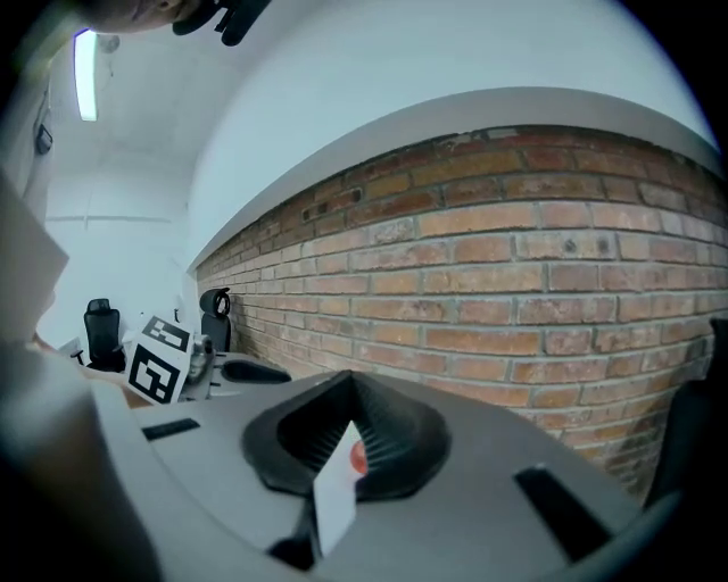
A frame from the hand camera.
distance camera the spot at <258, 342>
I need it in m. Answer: 0.728 m.
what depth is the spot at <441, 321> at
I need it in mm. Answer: 323 mm.
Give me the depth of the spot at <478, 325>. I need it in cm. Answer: 28.6 cm.
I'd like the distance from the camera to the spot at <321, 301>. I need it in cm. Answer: 48.9 cm.
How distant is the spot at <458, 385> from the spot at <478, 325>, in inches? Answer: 5.3 in.
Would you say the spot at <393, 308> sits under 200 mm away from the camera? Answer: No.
